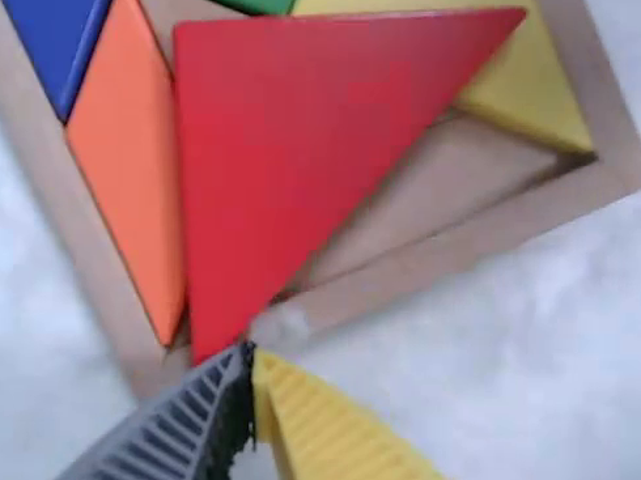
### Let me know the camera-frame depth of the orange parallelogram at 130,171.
Approx. 12.4 centimeters

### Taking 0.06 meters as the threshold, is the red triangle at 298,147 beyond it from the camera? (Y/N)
Y

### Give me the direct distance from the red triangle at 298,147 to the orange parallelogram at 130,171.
Approx. 3.7 centimeters

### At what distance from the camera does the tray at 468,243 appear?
Approx. 13.0 centimeters

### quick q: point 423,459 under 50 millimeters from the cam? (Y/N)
N

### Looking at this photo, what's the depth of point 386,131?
Approx. 11.9 centimeters

